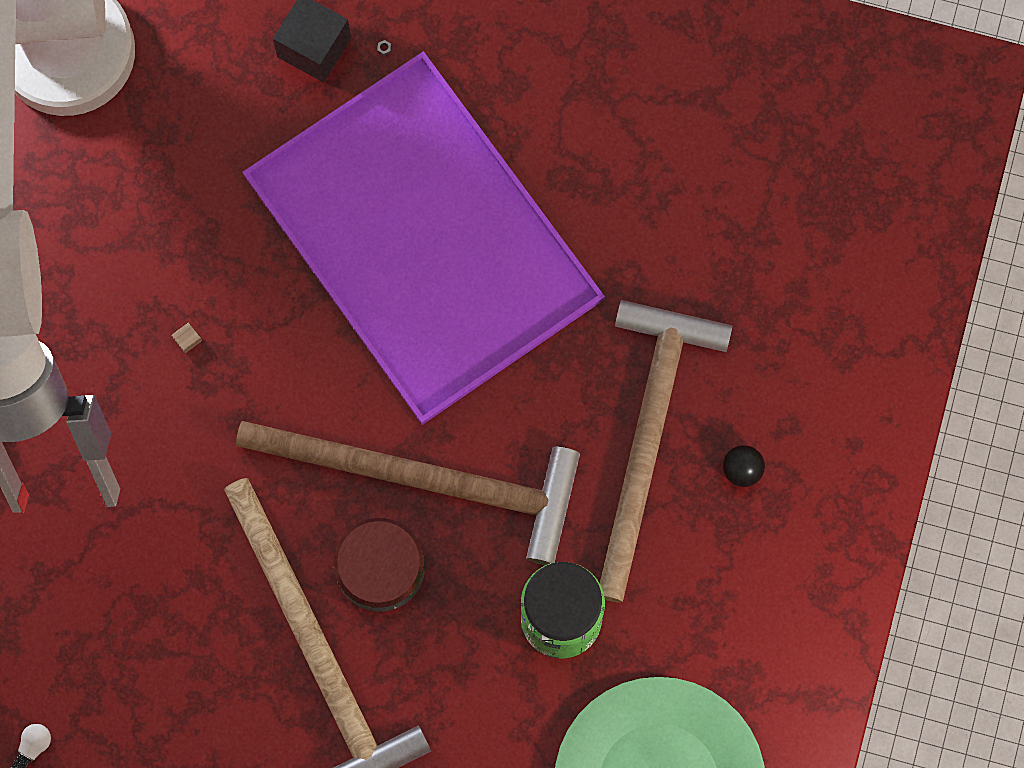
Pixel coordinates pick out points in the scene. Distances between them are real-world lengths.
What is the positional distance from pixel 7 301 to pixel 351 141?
0.59 m

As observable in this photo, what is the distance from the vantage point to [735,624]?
2605mm

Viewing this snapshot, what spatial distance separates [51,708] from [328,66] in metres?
0.68

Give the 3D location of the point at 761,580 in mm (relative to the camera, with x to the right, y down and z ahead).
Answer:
(236, 186, 2615)

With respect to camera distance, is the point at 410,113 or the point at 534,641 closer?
the point at 534,641

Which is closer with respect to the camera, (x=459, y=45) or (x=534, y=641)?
(x=534, y=641)

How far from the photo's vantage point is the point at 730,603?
8.563 feet

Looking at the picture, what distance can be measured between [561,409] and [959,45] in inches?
21.30

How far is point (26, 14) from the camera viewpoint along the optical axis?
2.49m

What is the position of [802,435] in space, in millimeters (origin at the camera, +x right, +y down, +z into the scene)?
(278, 49, 2647)

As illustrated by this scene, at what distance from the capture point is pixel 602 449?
8.675 feet

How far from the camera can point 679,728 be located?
2.58 m

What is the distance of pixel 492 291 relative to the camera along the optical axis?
2.68 m

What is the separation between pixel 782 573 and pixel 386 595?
1.233 feet

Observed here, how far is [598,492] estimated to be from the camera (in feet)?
8.64

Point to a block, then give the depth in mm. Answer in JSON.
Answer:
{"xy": [186, 338], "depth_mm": 2657}

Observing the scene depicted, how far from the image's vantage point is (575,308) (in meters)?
2.67

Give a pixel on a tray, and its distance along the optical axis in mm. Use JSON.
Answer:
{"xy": [423, 237], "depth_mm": 2689}
